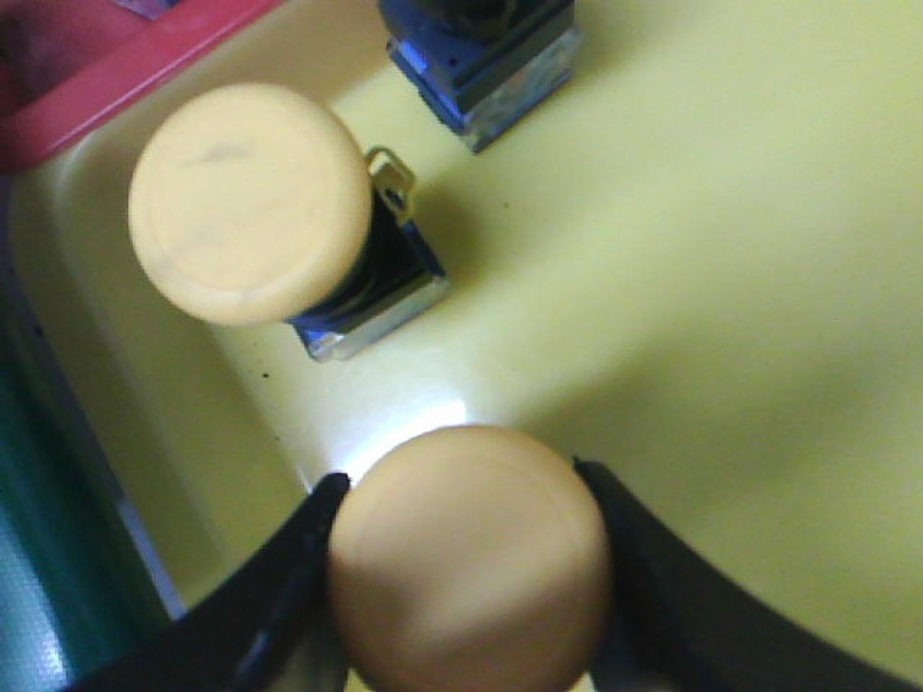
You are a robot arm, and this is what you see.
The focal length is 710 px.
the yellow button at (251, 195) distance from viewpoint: 107 millimeters
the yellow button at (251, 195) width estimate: 38 millimeters
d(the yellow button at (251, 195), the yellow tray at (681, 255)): 108 millimeters
